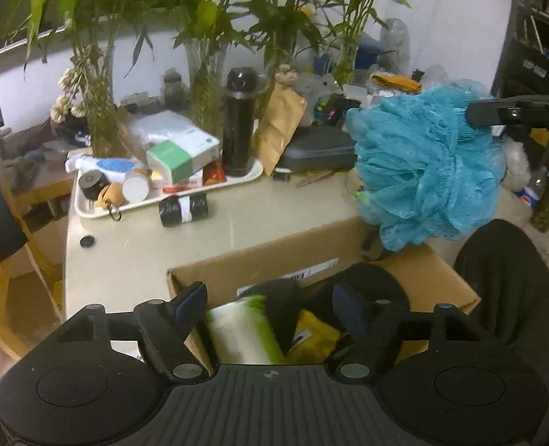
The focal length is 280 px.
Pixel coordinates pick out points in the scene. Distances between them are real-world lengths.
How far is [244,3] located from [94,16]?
367 millimetres

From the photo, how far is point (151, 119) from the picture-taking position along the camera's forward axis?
0.636 metres

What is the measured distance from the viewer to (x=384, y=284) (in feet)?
1.016

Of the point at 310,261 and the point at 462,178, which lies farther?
the point at 310,261

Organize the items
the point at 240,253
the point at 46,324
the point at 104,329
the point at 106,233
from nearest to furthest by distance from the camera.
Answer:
the point at 104,329
the point at 240,253
the point at 106,233
the point at 46,324

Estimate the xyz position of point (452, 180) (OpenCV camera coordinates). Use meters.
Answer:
(0.128, -0.030, 0.172)

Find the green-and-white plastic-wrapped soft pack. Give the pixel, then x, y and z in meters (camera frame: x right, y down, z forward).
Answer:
(241, 331), at (-0.029, 0.095, 0.233)

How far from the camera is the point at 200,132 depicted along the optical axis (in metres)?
0.582

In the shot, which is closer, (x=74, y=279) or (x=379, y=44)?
(x=74, y=279)

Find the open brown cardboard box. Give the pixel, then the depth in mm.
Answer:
(273, 262), 283 mm

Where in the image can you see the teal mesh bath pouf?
[425,167]

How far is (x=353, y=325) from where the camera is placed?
0.108m

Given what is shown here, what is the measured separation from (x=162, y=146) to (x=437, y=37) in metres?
1.430

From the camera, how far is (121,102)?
0.875 m

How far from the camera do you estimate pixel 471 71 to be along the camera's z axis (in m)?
0.977

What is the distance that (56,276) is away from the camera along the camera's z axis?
769 millimetres

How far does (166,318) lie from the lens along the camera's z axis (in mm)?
94

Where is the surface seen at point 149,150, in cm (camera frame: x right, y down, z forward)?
(-25.5, -14.9, 52.7)

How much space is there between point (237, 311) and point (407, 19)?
1654 millimetres

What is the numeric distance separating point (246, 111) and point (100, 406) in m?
0.567

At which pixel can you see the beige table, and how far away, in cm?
(129,243), 45.8 cm
